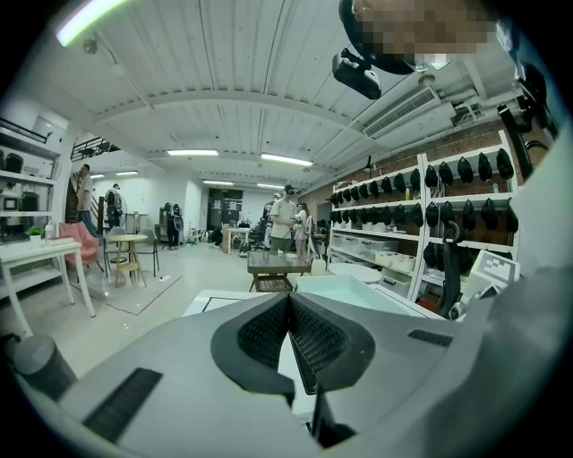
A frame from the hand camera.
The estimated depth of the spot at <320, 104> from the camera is 1.709 m.
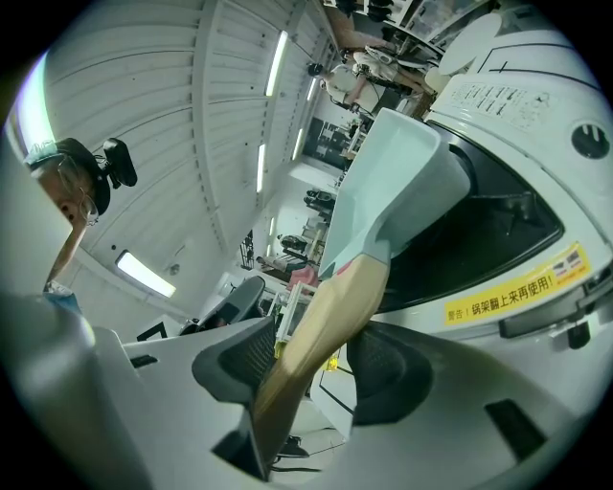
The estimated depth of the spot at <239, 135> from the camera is 2.442 m.
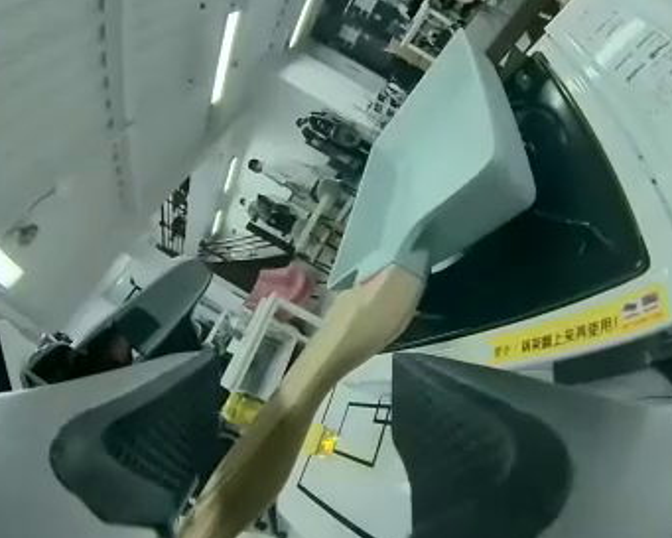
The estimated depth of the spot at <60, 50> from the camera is 1.179 m.
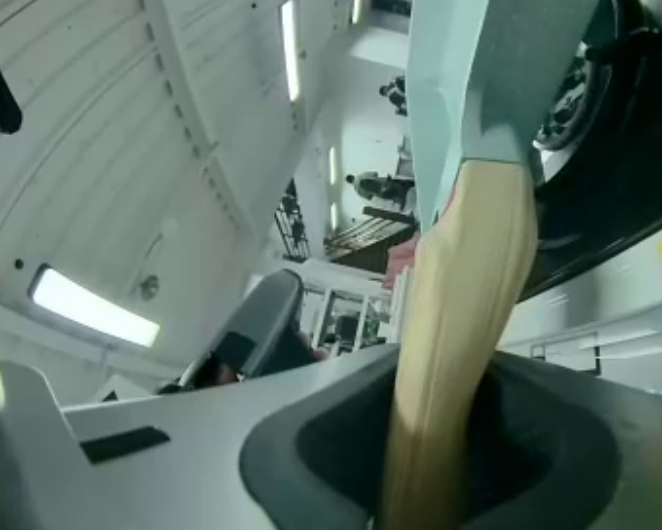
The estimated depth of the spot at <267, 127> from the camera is 4.190 m.
